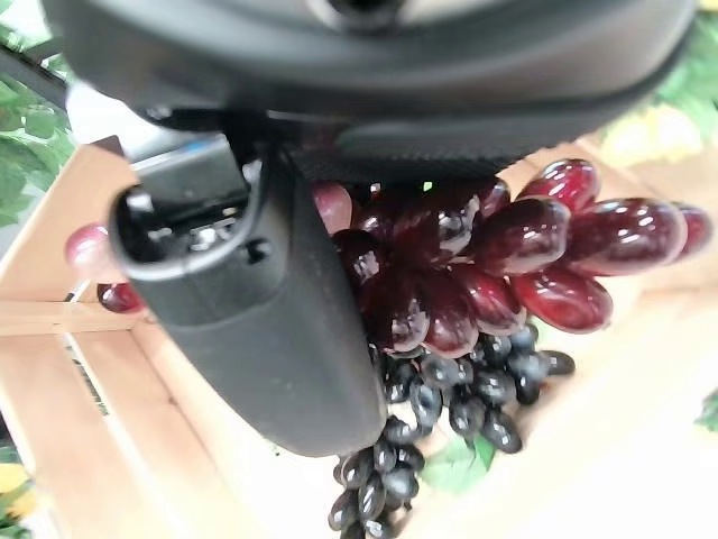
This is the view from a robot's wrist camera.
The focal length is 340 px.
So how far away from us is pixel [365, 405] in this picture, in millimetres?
Around 87 millimetres
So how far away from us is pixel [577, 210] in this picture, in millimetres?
Around 91 millimetres
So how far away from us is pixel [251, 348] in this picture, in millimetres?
Around 63 millimetres
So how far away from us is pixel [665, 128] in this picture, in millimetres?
Around 143 millimetres
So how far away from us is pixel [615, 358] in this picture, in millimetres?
Around 198 millimetres
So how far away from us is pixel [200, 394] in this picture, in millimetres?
Around 322 millimetres
